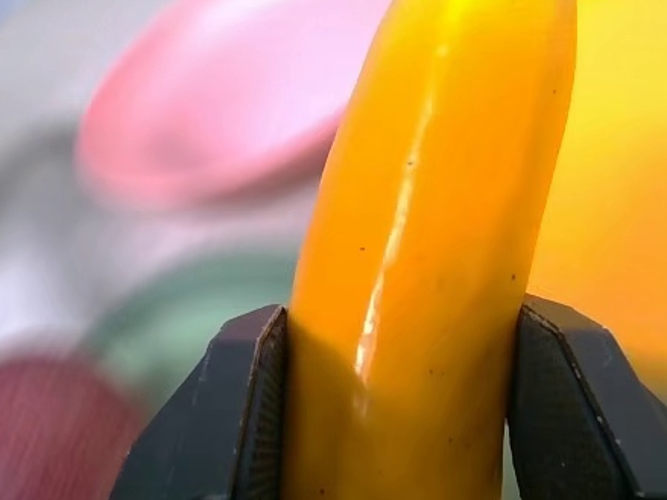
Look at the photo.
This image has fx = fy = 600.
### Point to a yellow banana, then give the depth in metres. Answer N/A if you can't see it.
(433, 237), 0.083 m

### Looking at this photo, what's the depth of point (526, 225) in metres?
0.089 m.

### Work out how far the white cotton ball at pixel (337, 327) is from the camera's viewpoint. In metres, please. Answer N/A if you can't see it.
N/A

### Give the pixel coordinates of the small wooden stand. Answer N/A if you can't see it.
N/A

